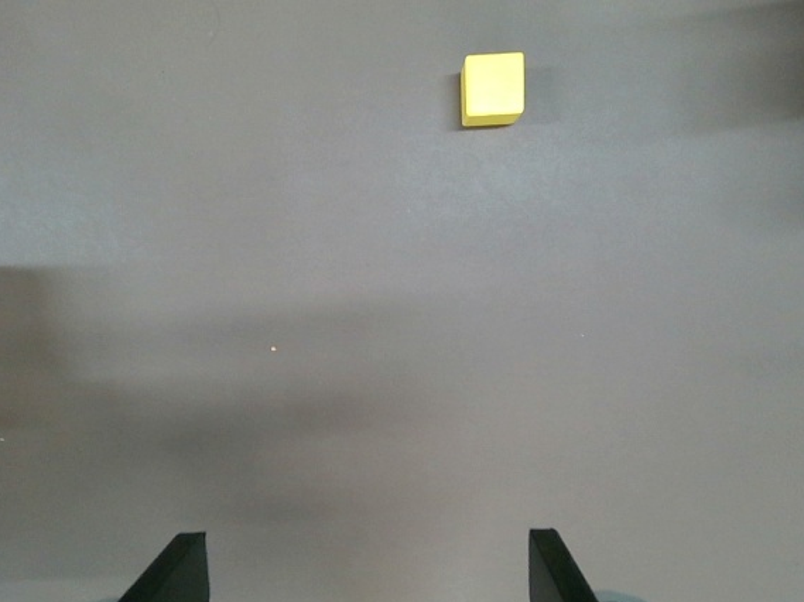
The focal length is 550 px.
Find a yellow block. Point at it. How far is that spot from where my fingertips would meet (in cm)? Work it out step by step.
Where the fingertips would meet: pixel (368, 540), depth ≈ 16.4 cm
Yellow block: pixel (495, 89), depth ≈ 46.4 cm
Forward = object depth − fingertip depth = 46.4 − 16.4 = 30.0 cm
Right of the fingertips ≈ 8.8 cm
Down from the fingertips ≈ -27.4 cm
Distance = √(forward² + right² + down²) = √(30.0² + 8.8² + (-27.4)²) = 41.6 cm
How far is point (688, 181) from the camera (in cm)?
51.6
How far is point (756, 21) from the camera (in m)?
0.489
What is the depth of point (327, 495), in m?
0.586
